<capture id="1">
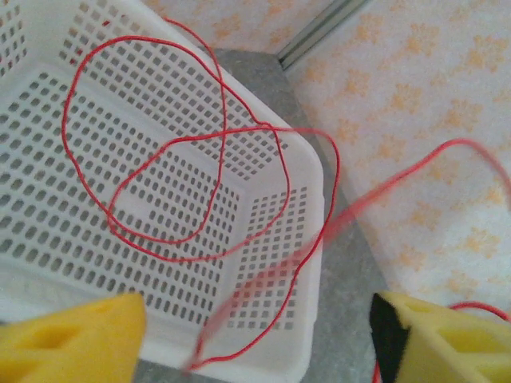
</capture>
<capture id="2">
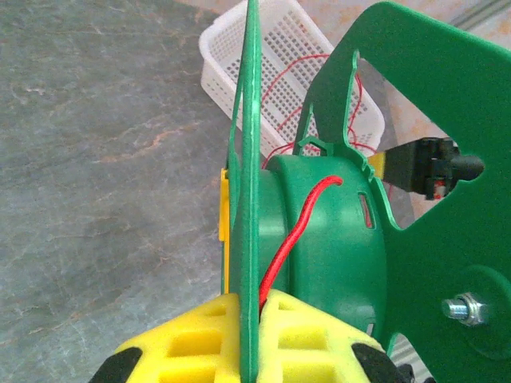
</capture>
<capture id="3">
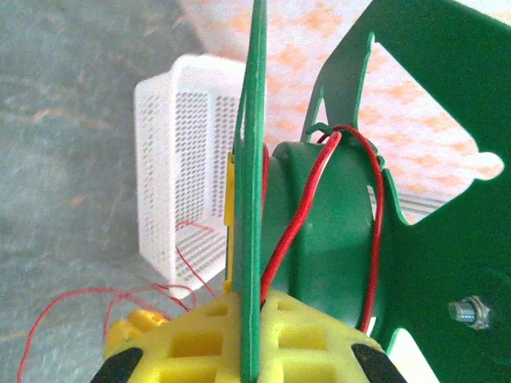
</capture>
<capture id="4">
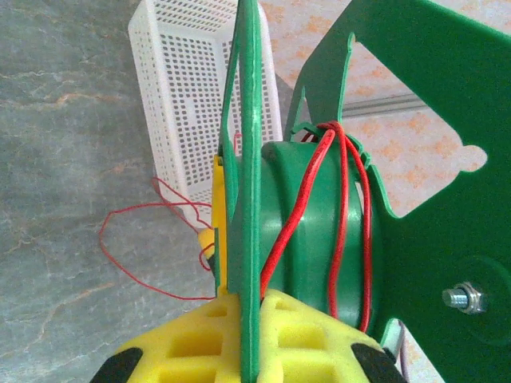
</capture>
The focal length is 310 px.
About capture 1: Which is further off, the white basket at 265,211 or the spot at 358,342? The spot at 358,342 is the more distant one.
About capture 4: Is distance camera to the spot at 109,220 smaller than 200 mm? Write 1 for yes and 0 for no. 0
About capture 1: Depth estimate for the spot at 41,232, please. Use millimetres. Close to 256 mm.
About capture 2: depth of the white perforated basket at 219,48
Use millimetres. That's 526 mm.
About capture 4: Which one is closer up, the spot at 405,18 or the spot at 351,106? I'd say the spot at 405,18.
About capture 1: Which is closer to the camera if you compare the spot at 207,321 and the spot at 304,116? The spot at 207,321 is closest.
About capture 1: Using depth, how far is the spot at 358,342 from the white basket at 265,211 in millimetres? Somewhere around 273 mm.
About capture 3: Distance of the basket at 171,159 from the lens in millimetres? Looks like 400 mm.
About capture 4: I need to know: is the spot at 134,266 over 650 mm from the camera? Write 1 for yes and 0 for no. 0
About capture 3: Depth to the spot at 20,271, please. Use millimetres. 357 mm from the camera.
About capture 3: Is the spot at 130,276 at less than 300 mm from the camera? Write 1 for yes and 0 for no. 0
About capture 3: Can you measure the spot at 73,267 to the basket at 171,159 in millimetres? That's roughly 199 mm.
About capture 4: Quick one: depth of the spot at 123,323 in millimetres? Around 469 mm.
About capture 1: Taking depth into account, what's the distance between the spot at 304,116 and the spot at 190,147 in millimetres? About 311 mm.
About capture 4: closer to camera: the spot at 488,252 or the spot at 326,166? The spot at 488,252, it seems.
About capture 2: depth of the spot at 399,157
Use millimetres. About 358 mm.
